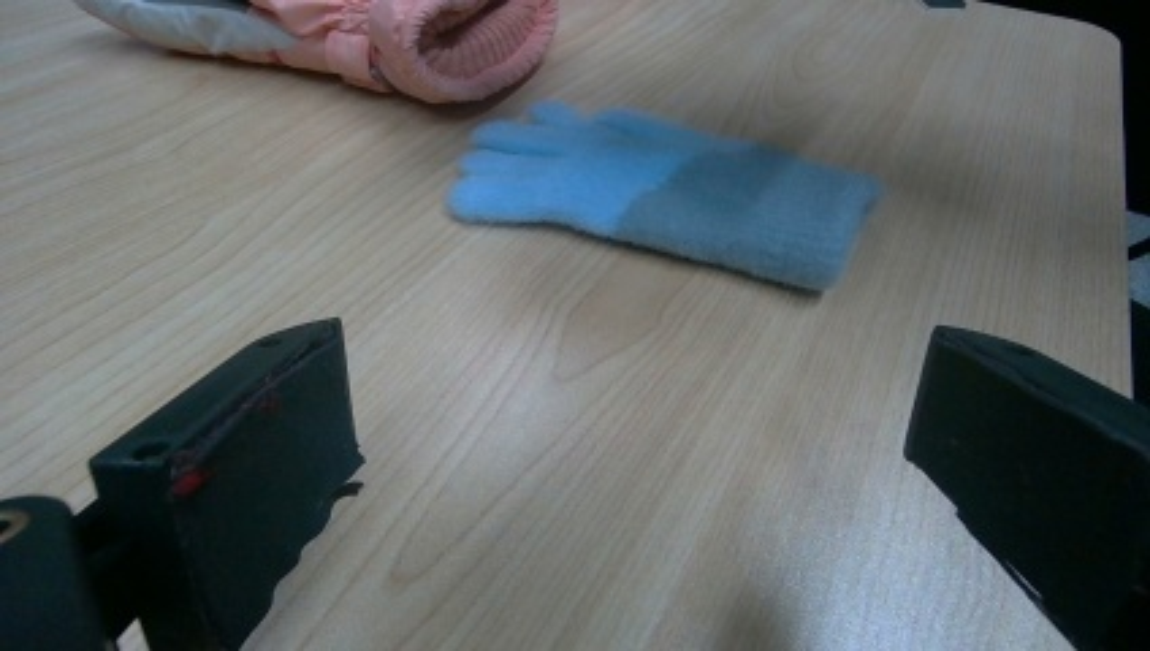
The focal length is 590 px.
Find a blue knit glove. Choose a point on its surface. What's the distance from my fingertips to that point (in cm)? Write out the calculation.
Where the fingertips would meet: at (625, 365), depth ≈ 11.4 cm
Blue knit glove: at (665, 193), depth ≈ 18.6 cm
Ahead = object depth - fingertip depth = 18.6 - 11.4 = 7.2 cm
Right of the fingertips ≈ 1.9 cm
Down from the fingertips ≈ -4.9 cm
Distance = √(ahead² + right² + down²) = √(7.2² + 1.9² + (-4.9)²) = 8.9 cm
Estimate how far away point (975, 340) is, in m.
0.080
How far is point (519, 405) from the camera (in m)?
0.145
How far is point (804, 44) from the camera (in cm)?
30.1
